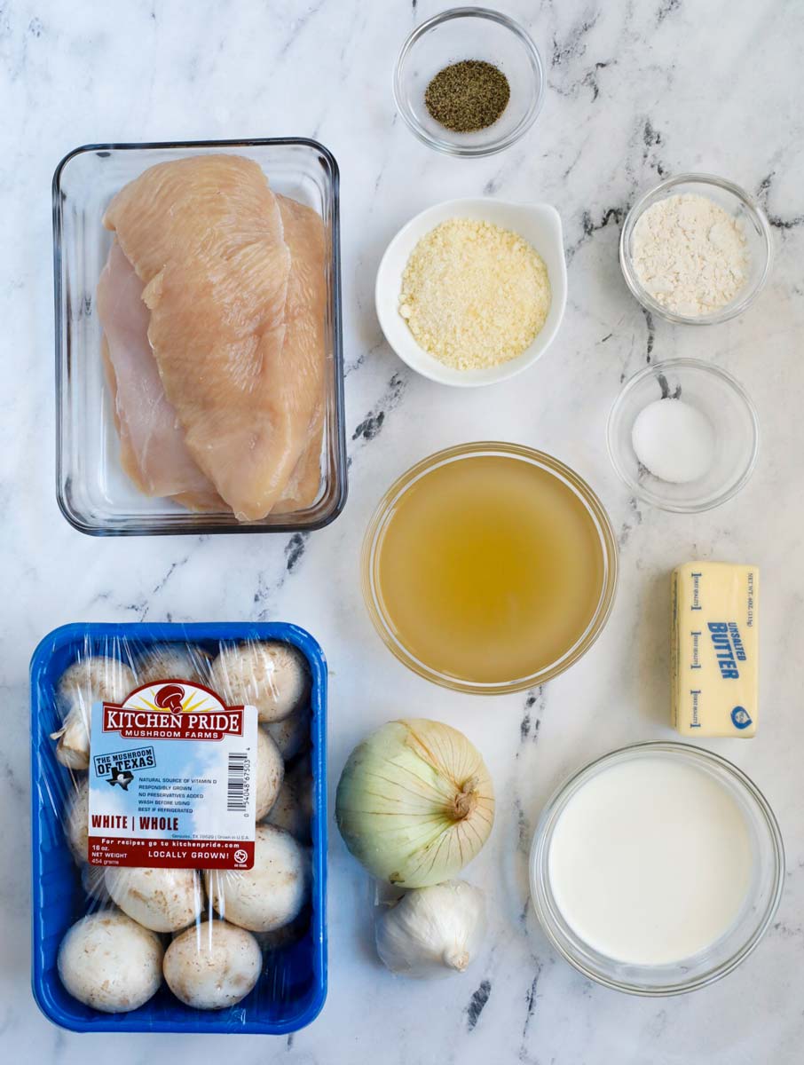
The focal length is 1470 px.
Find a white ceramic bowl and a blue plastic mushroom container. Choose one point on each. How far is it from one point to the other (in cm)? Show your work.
White ceramic bowl: at (499, 215), depth ≈ 73.2 cm
Blue plastic mushroom container: at (63, 880), depth ≈ 68.9 cm
Gap across the image ≈ 38.3 cm
Depth gap = 73.2 - 68.9 = 4.3 cm
Total distance = sqrt(gap across the image^2 + depth gap^2) = sqrt(38.3^2 + 4.3^2) = 38.5 cm
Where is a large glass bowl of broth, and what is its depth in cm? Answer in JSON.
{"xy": [490, 568], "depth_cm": 71.7}
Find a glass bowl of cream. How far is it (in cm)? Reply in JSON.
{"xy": [656, 868], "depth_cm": 72.9}
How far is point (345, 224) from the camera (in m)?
0.751
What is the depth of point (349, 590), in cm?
74.6
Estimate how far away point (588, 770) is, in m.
0.719
